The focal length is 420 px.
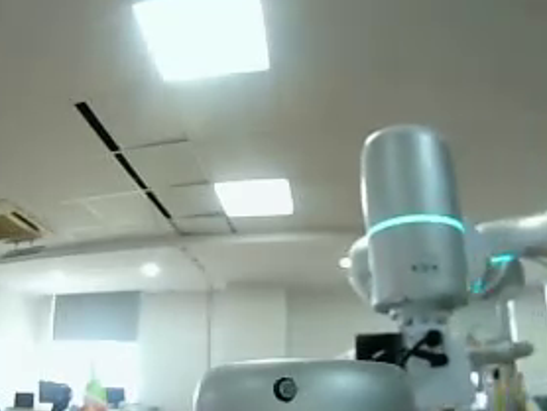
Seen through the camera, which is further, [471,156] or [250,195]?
[250,195]

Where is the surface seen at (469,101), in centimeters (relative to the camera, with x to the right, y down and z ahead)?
(116.2, -71.2, 234.3)

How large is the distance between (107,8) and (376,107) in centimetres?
164.4

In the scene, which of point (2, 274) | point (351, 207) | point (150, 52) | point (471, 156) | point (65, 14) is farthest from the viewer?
point (2, 274)

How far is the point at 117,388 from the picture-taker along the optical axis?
451.4 cm

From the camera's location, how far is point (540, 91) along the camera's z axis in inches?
83.71

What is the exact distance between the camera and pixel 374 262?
1.257 feet

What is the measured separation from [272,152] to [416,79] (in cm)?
116.0

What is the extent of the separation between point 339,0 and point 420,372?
188.3 centimetres

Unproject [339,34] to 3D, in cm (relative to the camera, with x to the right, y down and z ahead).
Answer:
(30.5, -89.8, 200.4)

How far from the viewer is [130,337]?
4.822m

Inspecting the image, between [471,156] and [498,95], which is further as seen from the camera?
[471,156]

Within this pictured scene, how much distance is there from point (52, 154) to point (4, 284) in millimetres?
3243

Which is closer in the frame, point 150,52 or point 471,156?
point 150,52

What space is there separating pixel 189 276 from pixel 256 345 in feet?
3.877

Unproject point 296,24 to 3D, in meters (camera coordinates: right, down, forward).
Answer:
(0.089, -0.921, 1.956)

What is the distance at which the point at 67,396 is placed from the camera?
14.700 ft

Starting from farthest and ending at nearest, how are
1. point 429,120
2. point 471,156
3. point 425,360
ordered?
point 471,156, point 429,120, point 425,360

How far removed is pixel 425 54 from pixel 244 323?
12.226 ft

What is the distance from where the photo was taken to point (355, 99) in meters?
2.455

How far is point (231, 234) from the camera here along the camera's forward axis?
4190 mm

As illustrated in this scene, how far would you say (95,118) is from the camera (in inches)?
99.04

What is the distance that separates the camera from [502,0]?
1636 mm
